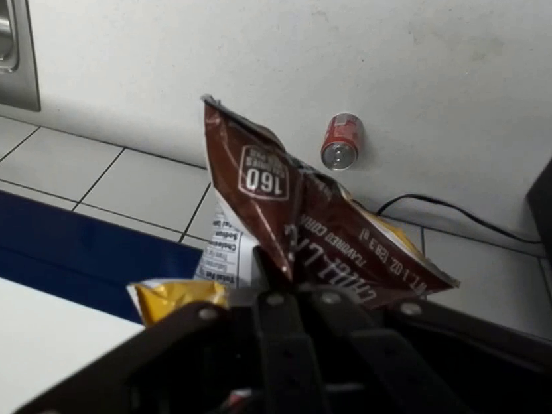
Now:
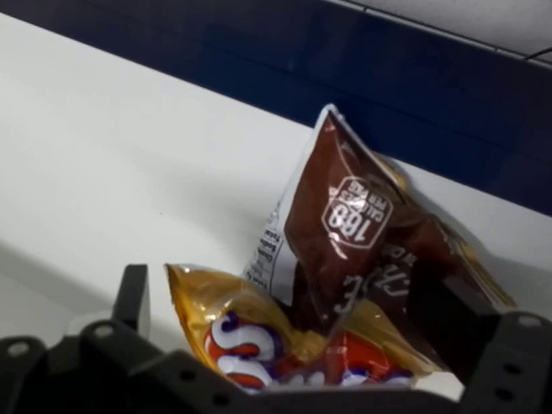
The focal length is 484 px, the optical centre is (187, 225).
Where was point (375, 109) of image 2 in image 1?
[99, 282]
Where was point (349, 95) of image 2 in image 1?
[86, 275]
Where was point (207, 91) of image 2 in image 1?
[1, 279]
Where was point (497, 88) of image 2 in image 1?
[172, 265]
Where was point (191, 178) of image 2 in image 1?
[8, 329]
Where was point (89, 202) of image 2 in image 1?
out of view
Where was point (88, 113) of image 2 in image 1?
out of view
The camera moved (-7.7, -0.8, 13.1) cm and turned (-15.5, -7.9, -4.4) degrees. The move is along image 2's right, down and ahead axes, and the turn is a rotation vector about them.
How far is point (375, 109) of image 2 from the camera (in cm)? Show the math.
In image 1: (99, 282)
Lens distortion: small
Corrected for the turn = (99, 282) rotated by (15.5, 7.9, 4.4) degrees = (168, 146)
Shift in x = 168 - 375 = -207 px
Pixels from centre = 168 - 187 = -19 px
Depth = (focal length · move right - pixels from centre · move ahead) / shift = (484 · (-7.7) - (-19) · 13.1) / (-207) = (-3726.8 - (-248.9)) / (-207) = -3477.9 / (-207) = 16.8 cm
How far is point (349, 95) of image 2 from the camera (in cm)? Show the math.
In image 1: (86, 275)
Lens distortion: small
Corrected for the turn = (86, 275) rotated by (15.5, 7.9, 4.4) degrees = (155, 138)
Shift in x = 155 - 349 = -194 px
Pixels from centre = 155 - 187 = -32 px
Depth = (focal length · move right - pixels from centre · move ahead) / shift = (484 · (-7.7) - (-32) · 13.1) / (-194) = (-3726.8 - (-419.2)) / (-194) = -3307.6 / (-194) = 17.0 cm
